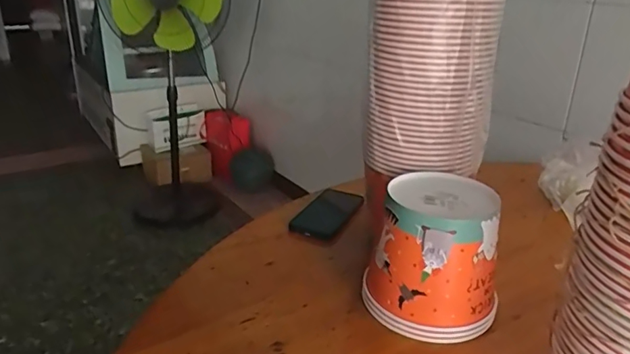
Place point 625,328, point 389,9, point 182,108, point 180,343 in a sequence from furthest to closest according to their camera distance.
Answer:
point 182,108 > point 389,9 > point 180,343 > point 625,328

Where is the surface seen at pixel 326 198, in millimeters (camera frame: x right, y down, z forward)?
(21, 38, 894)

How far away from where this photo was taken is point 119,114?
108.88 inches

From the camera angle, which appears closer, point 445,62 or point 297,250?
point 445,62

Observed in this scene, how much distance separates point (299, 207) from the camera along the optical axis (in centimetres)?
85.4

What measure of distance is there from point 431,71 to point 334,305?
1.024 feet

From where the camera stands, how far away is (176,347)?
540 mm

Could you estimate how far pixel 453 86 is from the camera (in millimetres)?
604

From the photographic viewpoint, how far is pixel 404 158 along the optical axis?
0.66 m

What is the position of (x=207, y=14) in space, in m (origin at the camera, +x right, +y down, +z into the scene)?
(-0.418, -0.631, 1.934)

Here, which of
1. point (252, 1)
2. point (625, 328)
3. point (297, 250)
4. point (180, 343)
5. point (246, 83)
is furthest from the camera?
point (246, 83)

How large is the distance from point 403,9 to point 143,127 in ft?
7.99

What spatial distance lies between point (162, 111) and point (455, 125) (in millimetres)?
2330

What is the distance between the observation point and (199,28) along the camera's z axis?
1972 millimetres

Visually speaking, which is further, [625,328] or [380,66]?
[380,66]

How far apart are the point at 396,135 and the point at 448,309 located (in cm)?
22.6

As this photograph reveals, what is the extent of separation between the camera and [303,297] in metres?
0.63

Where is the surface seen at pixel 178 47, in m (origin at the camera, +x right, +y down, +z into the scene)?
(-0.576, -0.545, 2.097)

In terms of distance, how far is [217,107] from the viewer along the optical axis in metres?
2.86

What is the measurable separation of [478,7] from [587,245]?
29.7 centimetres

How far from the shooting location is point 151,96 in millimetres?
2771

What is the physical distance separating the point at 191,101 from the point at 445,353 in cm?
246.8

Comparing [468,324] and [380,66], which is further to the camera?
[380,66]
